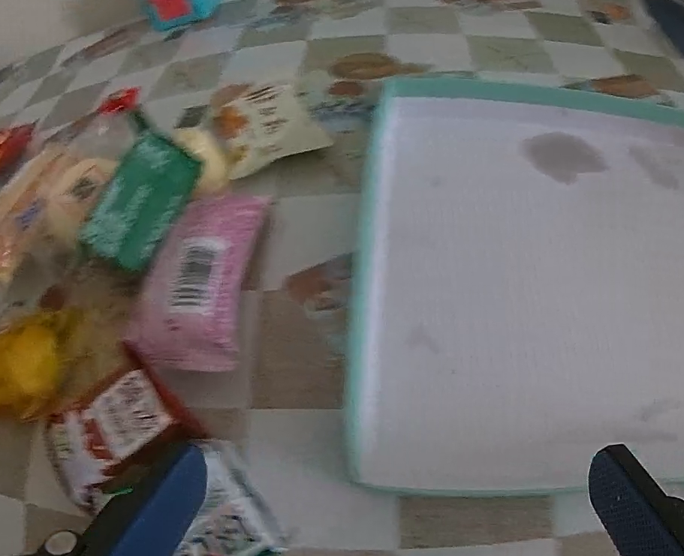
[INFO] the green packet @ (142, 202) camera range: 216 mm.
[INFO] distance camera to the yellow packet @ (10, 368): 190 mm.
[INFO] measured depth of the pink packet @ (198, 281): 199 mm.
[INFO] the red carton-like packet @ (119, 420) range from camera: 183 mm.
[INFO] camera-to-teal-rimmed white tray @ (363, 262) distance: 204 mm.
